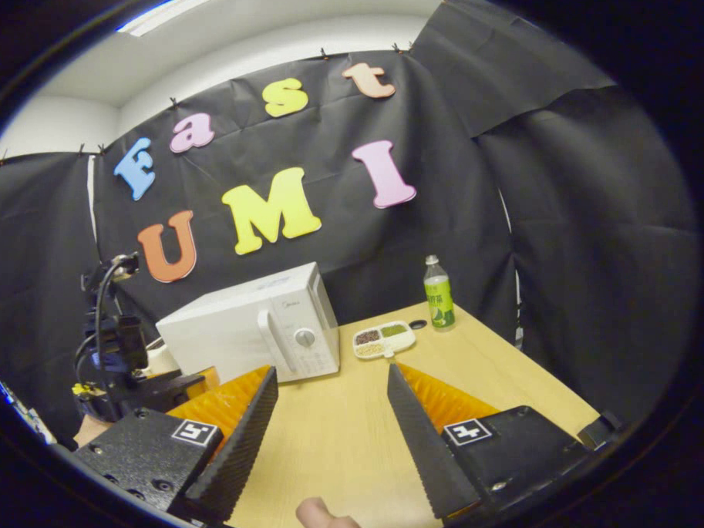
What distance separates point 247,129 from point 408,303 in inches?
40.08

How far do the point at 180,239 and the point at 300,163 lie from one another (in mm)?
589

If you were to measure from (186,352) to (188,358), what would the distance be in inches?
0.82

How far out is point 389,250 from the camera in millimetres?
882

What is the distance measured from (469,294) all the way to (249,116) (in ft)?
4.070

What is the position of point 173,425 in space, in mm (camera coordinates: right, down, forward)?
(-64, 68, 54)

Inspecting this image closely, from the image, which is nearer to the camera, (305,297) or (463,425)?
(463,425)

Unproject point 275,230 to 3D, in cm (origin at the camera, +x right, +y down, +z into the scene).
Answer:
(-27.8, -14.3, 87.1)

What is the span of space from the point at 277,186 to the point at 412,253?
1.876 ft

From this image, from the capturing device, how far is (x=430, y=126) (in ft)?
2.669

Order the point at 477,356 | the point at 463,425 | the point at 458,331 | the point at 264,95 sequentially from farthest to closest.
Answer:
1. the point at 264,95
2. the point at 458,331
3. the point at 477,356
4. the point at 463,425

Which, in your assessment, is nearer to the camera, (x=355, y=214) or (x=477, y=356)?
(x=477, y=356)

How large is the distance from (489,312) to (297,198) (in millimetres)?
972

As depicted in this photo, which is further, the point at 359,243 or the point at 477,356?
the point at 359,243

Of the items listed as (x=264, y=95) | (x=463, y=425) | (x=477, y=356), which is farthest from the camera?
(x=264, y=95)

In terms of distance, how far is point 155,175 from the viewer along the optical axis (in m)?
0.760

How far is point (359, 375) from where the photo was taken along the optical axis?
52.1 centimetres

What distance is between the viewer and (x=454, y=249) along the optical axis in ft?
2.942

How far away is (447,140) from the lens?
0.818m

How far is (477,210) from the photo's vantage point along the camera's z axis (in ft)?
2.840

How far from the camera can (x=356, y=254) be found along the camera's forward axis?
87.2cm

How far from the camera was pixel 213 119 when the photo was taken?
2.540 ft

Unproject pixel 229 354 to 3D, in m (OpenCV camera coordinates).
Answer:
(-0.274, 0.235, 0.477)
